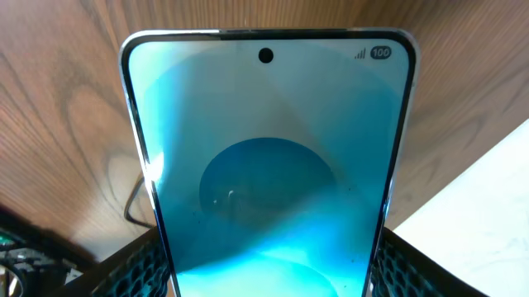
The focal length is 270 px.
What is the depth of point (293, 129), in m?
0.07
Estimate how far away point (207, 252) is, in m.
0.09
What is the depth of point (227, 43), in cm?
6.4
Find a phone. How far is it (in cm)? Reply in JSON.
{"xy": [269, 108], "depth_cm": 7.0}
